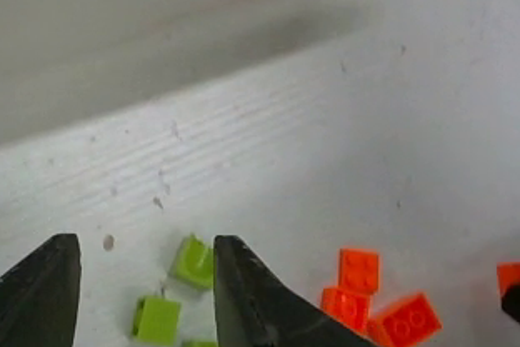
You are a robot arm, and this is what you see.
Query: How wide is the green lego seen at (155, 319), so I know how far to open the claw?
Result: 1.5 centimeters
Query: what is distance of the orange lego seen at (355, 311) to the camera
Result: 25.1 centimeters
